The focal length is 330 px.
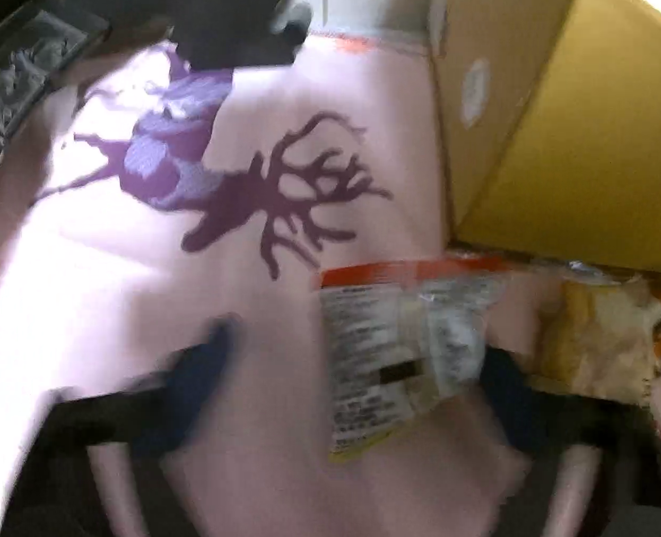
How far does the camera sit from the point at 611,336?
87 millimetres

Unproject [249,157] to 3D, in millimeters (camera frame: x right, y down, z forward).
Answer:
(-42, -56, 156)

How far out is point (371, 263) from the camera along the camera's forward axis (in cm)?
13.0

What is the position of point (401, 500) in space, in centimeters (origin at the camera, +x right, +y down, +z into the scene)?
(2.4, 8.3, 9.2)

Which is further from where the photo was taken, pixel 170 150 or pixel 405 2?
pixel 405 2

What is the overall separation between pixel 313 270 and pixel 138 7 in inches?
8.81

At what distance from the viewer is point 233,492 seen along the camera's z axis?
94mm

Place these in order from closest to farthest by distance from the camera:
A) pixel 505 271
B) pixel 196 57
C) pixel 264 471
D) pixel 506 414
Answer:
pixel 506 414 < pixel 264 471 < pixel 505 271 < pixel 196 57

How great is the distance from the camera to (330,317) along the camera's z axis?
12.0cm

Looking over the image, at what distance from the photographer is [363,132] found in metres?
0.16

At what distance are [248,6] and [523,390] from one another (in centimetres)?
24.3

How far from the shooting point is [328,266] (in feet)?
0.43

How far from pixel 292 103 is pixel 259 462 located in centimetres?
18.3

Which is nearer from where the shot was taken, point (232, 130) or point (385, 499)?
point (385, 499)

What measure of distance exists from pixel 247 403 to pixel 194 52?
22.8cm

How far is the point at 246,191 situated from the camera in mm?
146

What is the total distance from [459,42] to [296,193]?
110 mm

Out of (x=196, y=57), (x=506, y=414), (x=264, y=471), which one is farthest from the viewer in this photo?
(x=196, y=57)

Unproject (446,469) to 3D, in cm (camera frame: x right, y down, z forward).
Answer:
(4.0, 7.4, 9.6)

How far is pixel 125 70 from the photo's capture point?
19.4cm

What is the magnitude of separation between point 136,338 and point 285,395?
0.217ft

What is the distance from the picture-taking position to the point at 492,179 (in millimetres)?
88
